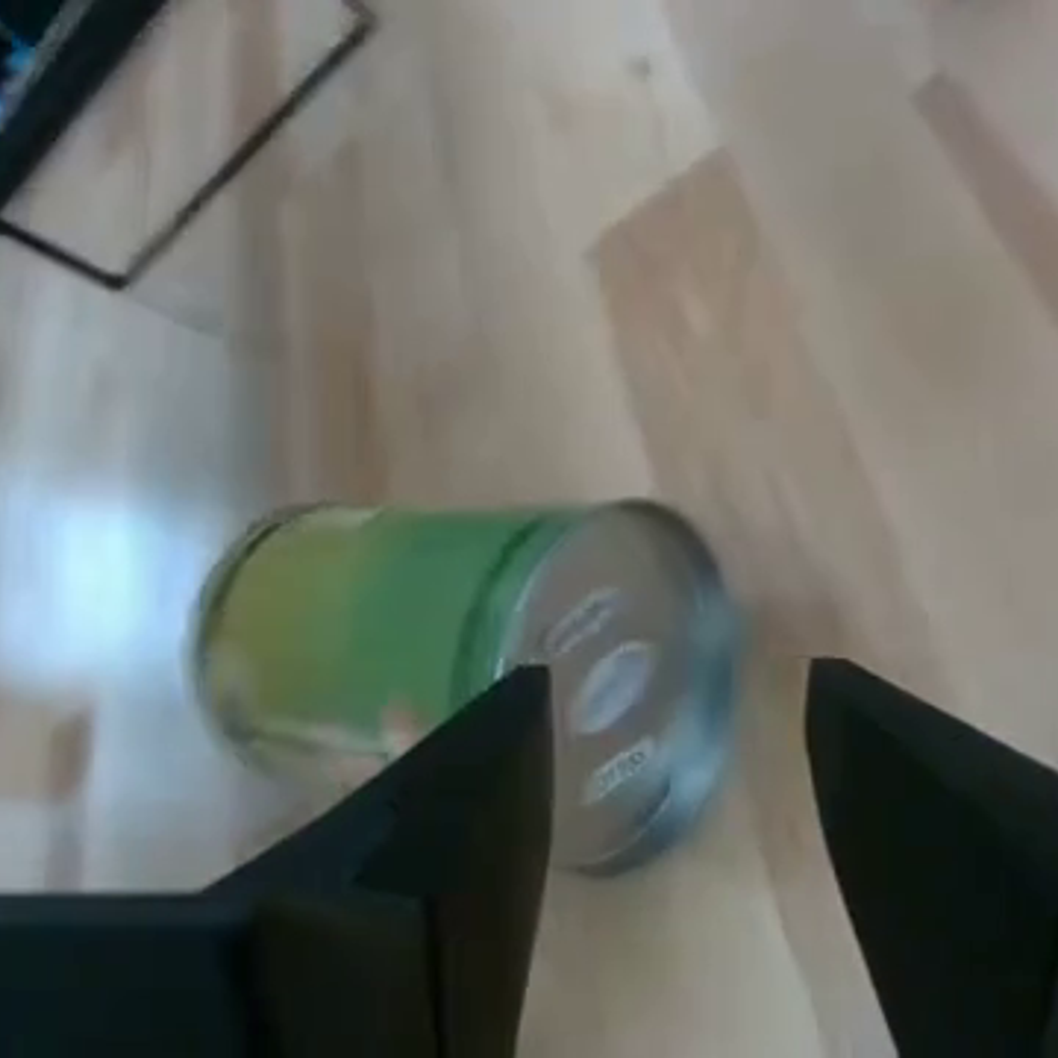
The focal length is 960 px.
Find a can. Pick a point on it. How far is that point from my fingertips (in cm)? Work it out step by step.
Where the fingertips would meet: at (674, 705), depth: about 11.0 cm
Can: at (377, 606), depth: about 17.1 cm
Ahead = object depth - fingertip depth = 17.1 - 11.0 = 6.1 cm
Right of the fingertips: about -4.8 cm
Down from the fingertips: about -0.7 cm
Distance = sqrt(ahead^2 + right^2 + down^2) = sqrt(6.1^2 + (-4.8)^2 + (-0.7)^2) = 7.8 cm
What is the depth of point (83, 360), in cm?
49.1
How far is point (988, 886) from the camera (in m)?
0.067
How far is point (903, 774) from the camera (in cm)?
8.0
